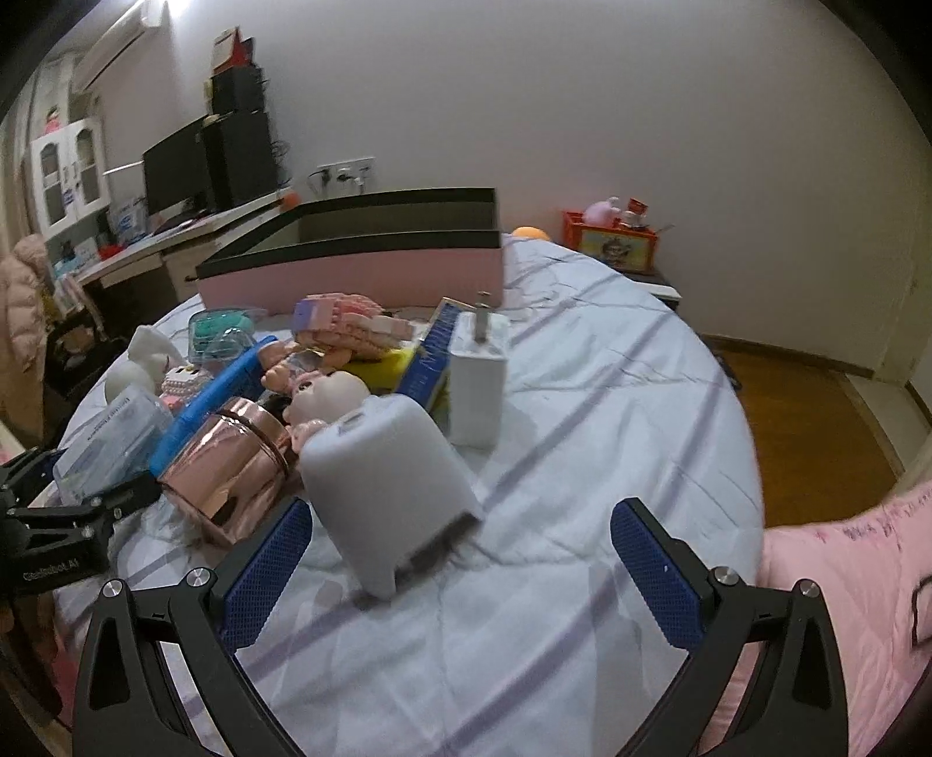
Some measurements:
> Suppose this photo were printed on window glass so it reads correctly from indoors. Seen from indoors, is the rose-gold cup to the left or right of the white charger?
left
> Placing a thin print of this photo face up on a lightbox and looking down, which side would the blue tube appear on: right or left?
left
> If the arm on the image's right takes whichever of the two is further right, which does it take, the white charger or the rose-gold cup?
the white charger
